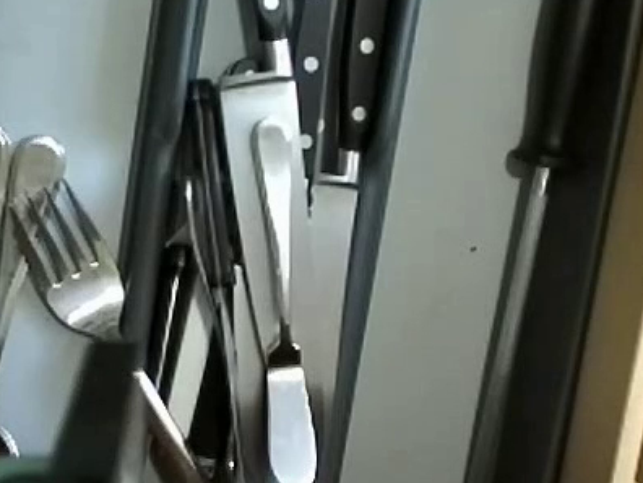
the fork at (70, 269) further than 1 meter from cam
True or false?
False.
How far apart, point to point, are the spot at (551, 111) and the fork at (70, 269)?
0.258 meters.
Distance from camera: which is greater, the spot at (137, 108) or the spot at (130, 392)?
The spot at (137, 108).
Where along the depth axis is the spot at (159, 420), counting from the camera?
0.598 meters.
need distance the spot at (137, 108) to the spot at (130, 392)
0.465 meters.
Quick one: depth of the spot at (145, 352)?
0.598 meters.
